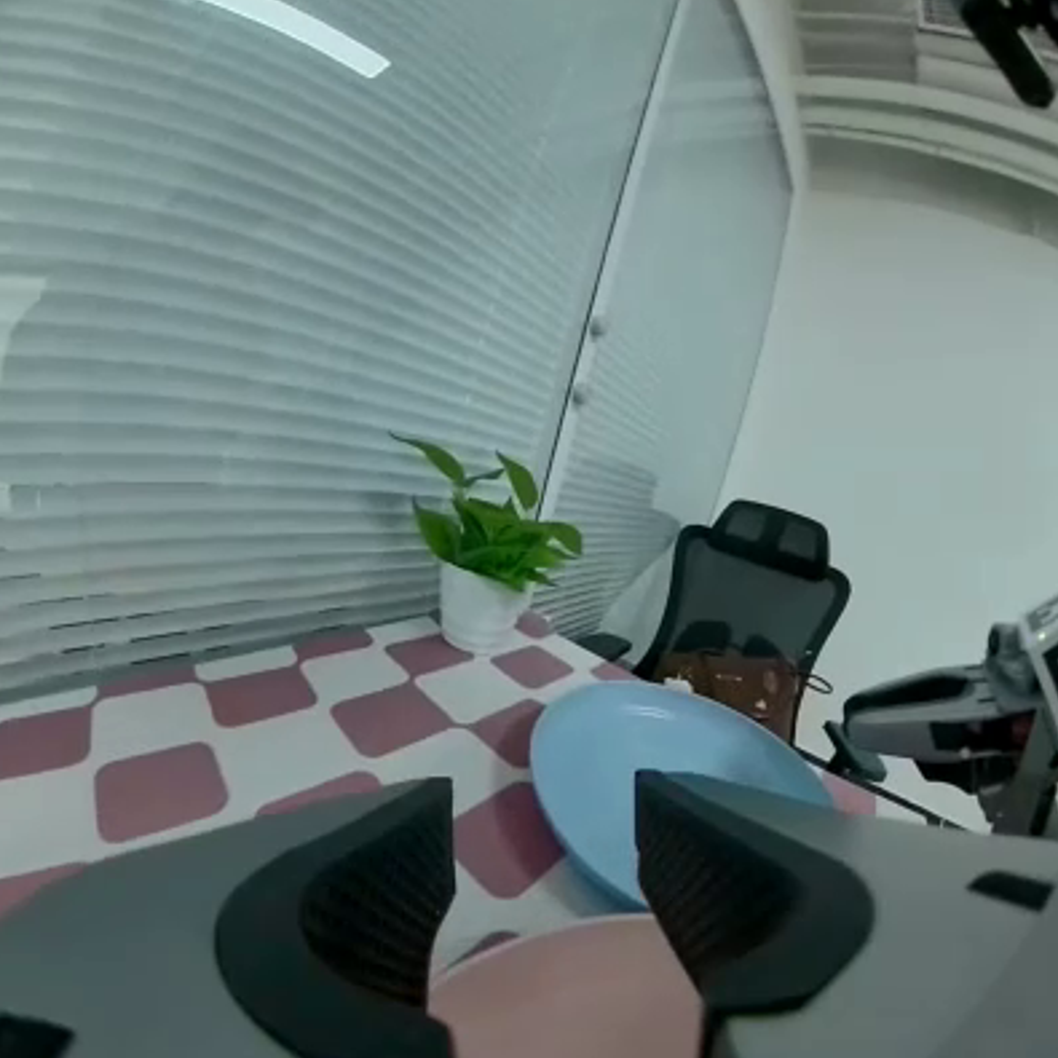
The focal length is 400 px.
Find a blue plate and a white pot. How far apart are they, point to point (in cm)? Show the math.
Blue plate: at (598, 735), depth ~ 33.6 cm
White pot: at (480, 612), depth ~ 41.7 cm
Difference across the image ~ 15.4 cm
Depth difference = 41.7 - 33.6 = 8.1 cm
Total distance = sqrt(difference across the image**2 + depth difference**2) = sqrt(15.4**2 + 8.1**2) = 17.4 cm
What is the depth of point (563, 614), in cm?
85.9
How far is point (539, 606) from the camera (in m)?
0.757
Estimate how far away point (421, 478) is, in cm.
45.2
